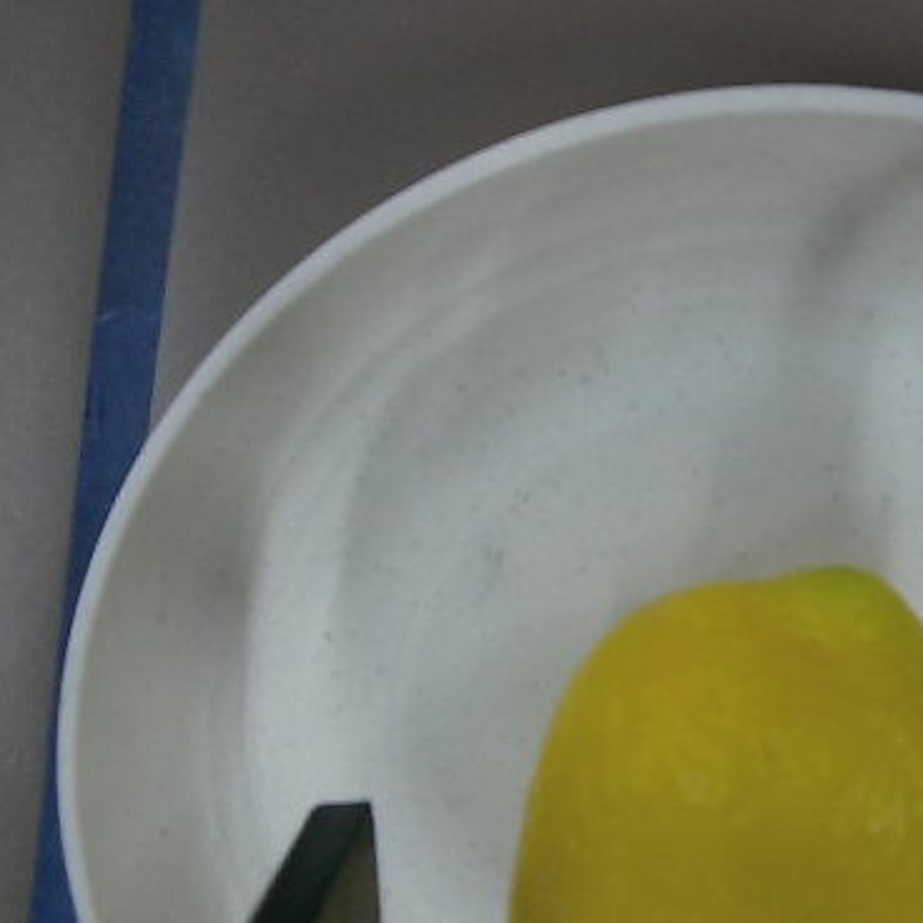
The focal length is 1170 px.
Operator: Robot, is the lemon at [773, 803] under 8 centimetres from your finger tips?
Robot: Yes.
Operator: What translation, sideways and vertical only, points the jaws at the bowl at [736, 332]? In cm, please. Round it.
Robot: 0 centimetres to the right, 7 centimetres up.
